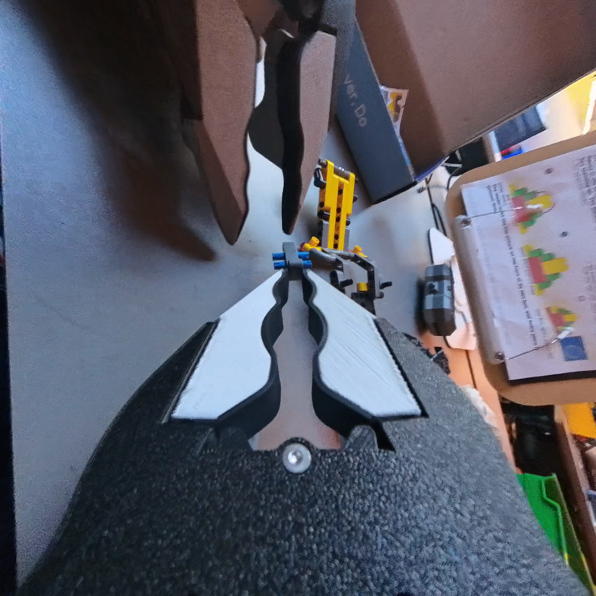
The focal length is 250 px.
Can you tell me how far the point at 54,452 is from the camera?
9.5 centimetres

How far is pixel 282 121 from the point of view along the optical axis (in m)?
0.144

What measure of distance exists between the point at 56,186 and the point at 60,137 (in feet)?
0.082

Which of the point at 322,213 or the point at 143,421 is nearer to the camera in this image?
the point at 143,421

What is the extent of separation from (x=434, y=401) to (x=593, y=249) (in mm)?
433

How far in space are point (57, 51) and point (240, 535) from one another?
0.681 ft

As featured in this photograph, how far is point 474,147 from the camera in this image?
1.361 metres

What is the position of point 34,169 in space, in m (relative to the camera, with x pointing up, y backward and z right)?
(0.055, -0.107, -0.113)

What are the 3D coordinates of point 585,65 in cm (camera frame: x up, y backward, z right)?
(33.4, -35.9, 41.4)

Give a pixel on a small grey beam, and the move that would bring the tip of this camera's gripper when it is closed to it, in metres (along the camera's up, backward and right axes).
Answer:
[292,258], offset (0.010, 0.000, -0.003)

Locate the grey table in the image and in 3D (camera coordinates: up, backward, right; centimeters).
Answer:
(80,258), at (1.8, -11.2, -9.7)

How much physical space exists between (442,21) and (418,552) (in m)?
0.609

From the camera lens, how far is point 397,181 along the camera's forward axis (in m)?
0.295

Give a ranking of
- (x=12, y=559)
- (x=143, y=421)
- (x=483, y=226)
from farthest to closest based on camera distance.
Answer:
(x=483, y=226)
(x=12, y=559)
(x=143, y=421)

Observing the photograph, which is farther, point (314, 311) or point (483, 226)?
point (483, 226)

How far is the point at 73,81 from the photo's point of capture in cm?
12.3

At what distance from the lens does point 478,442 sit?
5.8 cm

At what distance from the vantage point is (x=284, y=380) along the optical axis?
176mm

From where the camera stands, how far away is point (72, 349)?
104 millimetres
